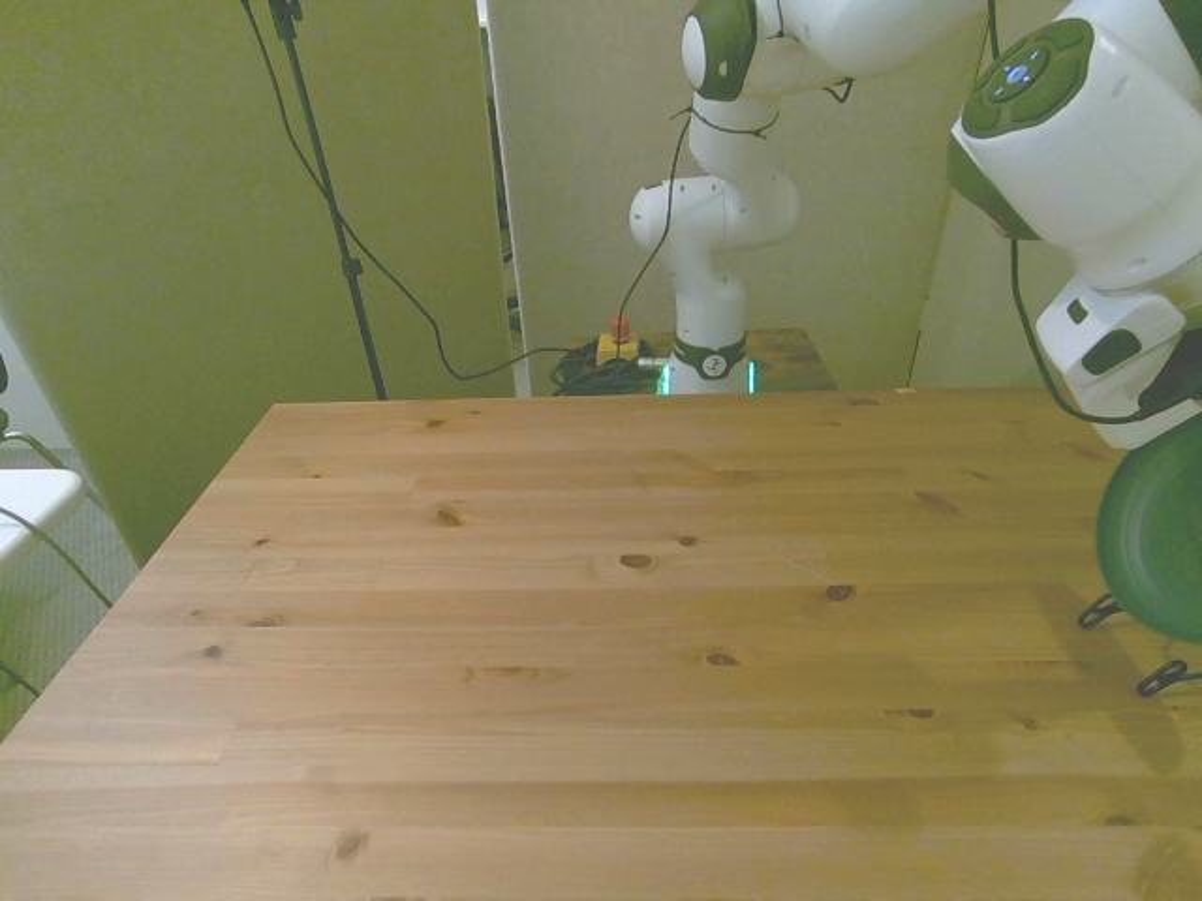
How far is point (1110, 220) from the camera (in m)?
0.38
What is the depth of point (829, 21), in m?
0.58
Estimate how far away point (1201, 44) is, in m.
0.40
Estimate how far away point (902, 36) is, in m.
0.58
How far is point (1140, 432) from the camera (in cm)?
48.1
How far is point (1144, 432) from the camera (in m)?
0.48
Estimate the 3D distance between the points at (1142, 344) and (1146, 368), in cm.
3.9
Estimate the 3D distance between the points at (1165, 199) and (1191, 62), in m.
0.10
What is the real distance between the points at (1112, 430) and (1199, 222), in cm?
15.3
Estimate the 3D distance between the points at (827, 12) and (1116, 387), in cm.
36.5
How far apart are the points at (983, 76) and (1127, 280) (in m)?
0.14
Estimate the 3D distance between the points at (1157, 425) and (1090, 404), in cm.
5.2
